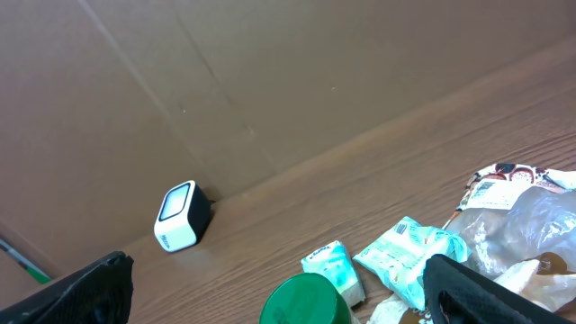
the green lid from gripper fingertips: 142 mm
